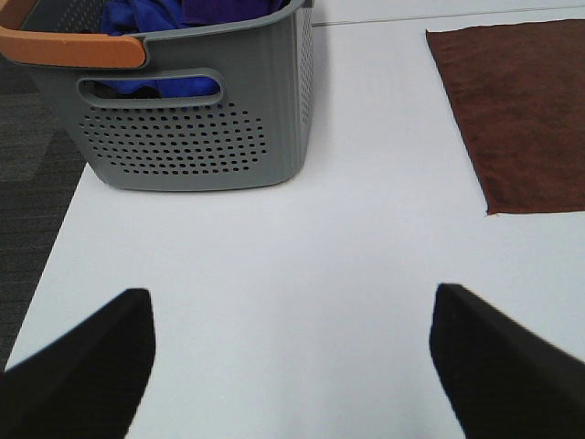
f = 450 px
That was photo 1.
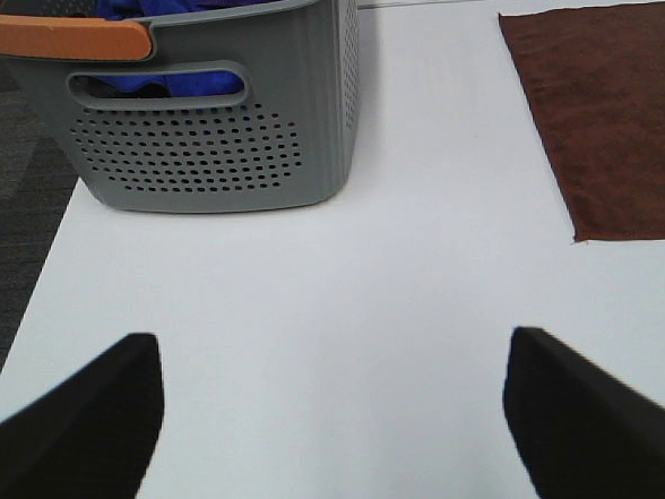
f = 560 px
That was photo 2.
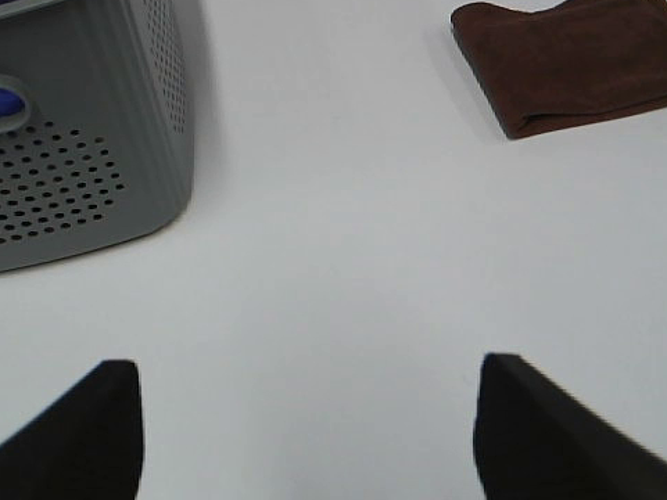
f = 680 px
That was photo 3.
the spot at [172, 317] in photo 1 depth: 0.396 m
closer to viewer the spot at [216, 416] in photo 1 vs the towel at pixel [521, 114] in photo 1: the spot at [216, 416] in photo 1
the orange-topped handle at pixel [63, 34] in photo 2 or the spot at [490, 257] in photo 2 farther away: the spot at [490, 257] in photo 2
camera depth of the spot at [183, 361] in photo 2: 0.404 m
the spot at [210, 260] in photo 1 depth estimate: 0.431 m
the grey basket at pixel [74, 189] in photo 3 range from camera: 0.410 m
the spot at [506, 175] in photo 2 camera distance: 0.487 m
